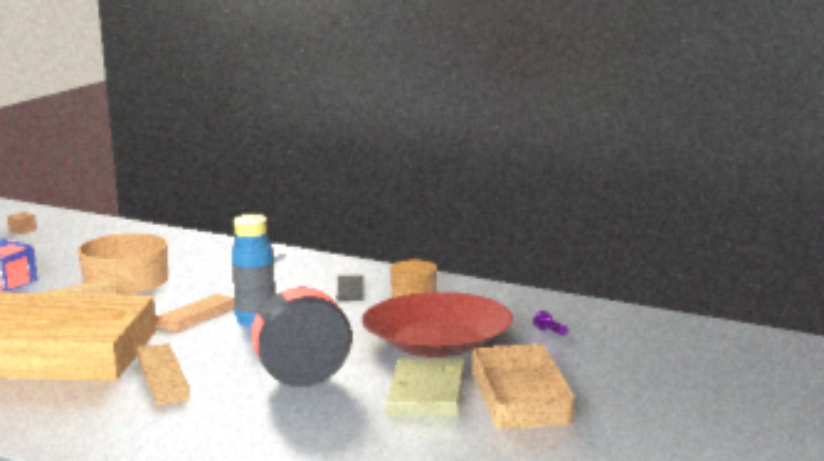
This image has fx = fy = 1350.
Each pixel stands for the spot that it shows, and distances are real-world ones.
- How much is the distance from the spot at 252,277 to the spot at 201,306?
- ~7.5cm.
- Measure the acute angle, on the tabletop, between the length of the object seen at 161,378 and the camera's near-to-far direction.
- ~19 degrees.
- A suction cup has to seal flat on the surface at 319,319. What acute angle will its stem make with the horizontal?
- ~1 degree.
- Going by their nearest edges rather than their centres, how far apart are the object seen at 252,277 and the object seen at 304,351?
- ~13.1cm.
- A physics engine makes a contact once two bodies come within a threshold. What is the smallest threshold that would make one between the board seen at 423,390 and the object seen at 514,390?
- ~0.8cm.
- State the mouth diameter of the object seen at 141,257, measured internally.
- ~9.2cm.
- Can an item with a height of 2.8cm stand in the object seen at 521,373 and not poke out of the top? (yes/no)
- No.
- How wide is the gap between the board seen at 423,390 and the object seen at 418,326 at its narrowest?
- ~1.0cm.
